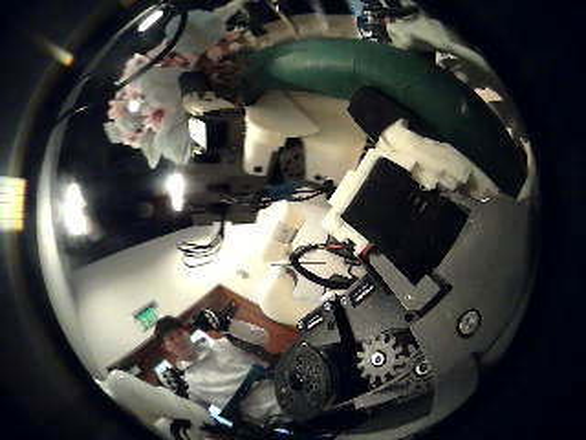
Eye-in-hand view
[request] Is the point at (314, 204) further back in the scene than the point at (262, 323)?
[reply] yes
[request] Of the two, the point at (237, 257) and the point at (231, 277), which one is farther back?
[reply] the point at (237, 257)
[request] Depth to the point at (224, 252), please.
[reply] 1.92 m
[request] What distance separates the point at (209, 296) from the camera?
[reply] 1.25 m
[request] please estimate depth for the point at (238, 233)
[reply] 2.21 m
